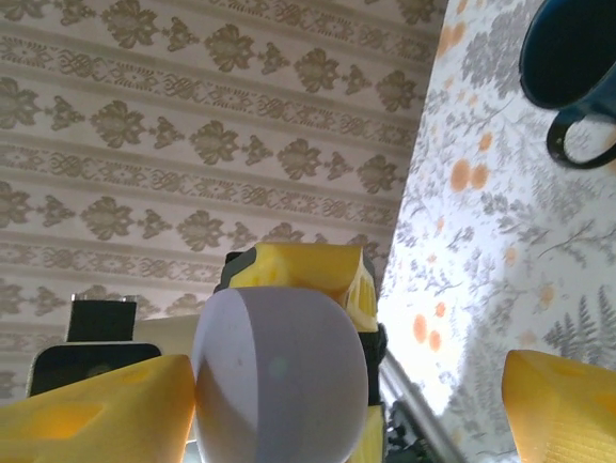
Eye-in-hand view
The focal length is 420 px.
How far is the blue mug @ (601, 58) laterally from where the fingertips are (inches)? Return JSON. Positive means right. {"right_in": 7.3}
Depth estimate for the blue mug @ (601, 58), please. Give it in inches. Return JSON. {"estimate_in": 11.7}
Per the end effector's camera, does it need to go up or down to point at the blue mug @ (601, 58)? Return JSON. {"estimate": "up"}
